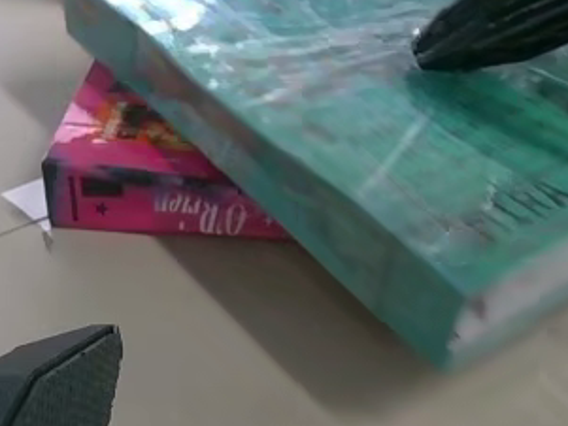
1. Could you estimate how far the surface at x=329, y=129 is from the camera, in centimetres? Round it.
24 centimetres
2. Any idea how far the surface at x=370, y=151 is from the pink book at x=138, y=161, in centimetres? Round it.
9 centimetres
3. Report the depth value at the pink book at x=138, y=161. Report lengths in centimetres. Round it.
27 centimetres
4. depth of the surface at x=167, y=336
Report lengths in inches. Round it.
9 inches
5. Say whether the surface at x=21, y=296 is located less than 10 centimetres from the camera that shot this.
nope
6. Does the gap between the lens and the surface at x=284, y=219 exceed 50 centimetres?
nope
